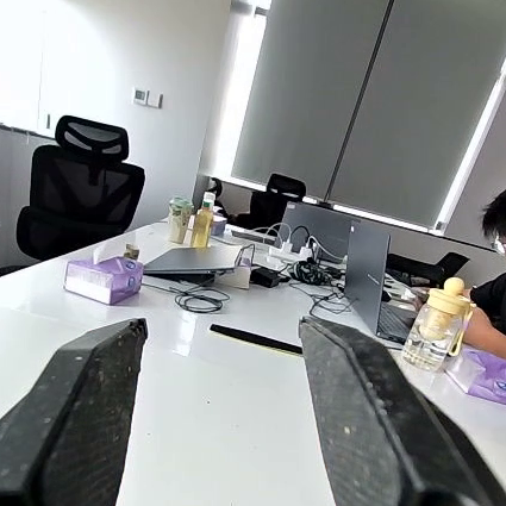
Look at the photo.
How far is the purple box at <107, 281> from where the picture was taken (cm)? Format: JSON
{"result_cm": 62.9}
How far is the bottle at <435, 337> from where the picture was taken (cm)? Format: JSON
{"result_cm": 71.0}
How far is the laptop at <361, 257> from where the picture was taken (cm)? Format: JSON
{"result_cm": 96.7}
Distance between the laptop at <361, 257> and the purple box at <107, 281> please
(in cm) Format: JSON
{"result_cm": 67.5}
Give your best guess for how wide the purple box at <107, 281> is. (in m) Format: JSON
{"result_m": 0.075}
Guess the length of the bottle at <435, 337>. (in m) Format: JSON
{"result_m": 0.184}
